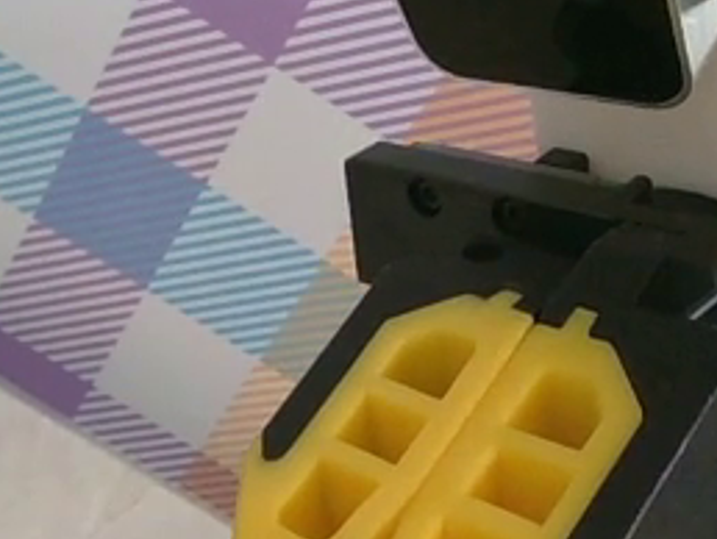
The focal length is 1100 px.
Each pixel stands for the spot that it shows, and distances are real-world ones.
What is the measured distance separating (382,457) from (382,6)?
1.725ft

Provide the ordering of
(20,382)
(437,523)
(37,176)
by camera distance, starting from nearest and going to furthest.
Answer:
(437,523), (37,176), (20,382)

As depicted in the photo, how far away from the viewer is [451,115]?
0.652 meters

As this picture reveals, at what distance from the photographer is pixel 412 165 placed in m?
0.173

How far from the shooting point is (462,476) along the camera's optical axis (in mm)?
126

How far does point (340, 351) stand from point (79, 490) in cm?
54.4

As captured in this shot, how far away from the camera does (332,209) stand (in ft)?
2.250

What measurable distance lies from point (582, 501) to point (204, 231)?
0.602 meters

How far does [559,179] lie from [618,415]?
0.048m

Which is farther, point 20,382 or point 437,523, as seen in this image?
point 20,382

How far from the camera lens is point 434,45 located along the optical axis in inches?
5.95

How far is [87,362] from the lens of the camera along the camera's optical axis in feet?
2.481

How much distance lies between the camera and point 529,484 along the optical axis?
0.126 metres

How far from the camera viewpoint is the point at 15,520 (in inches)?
23.77

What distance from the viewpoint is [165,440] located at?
77.0 centimetres

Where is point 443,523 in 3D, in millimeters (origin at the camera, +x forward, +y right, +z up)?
(123, 10, -29)

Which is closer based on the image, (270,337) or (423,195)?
(423,195)

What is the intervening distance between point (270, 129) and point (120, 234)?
0.127 meters

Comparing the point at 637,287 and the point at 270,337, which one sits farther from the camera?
the point at 270,337

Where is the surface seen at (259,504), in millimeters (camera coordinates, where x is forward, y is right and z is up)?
(134, -12, -29)

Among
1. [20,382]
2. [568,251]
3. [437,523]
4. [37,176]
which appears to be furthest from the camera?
[20,382]

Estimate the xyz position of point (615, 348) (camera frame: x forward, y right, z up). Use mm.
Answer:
(132, 31, -10)
